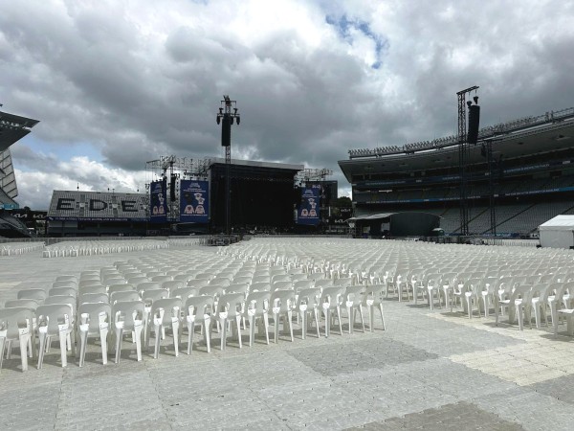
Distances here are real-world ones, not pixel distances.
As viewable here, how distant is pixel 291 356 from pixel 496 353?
2.76 meters

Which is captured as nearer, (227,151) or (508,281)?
(508,281)

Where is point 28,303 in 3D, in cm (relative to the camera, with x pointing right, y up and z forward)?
(-352, -119, 536)

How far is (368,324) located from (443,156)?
54.6 meters

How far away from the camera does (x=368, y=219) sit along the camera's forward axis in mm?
50375

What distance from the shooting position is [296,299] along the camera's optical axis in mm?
6621

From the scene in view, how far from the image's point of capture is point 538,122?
45844 millimetres

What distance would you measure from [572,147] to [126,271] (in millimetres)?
54010

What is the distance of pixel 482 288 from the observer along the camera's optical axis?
26.1ft

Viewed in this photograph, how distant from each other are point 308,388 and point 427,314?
4.63 metres

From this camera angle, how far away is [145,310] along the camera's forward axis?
18.1ft

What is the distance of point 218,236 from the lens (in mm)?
39750

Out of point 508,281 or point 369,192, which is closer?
point 508,281

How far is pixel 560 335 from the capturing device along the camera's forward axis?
6.23 m

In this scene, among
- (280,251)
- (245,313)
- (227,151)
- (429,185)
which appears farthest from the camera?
(429,185)

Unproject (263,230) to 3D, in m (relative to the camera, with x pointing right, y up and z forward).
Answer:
(-3.41, -2.16, 57.31)

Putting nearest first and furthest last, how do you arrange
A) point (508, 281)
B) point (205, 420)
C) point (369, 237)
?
point (205, 420), point (508, 281), point (369, 237)

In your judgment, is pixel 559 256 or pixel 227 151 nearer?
pixel 559 256

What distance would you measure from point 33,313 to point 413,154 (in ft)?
195

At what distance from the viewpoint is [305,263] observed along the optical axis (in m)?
14.3

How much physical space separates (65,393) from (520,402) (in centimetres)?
446

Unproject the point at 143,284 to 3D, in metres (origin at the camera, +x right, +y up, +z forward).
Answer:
(-2.55, -1.23, 7.01)

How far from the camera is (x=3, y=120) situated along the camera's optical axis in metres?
35.5
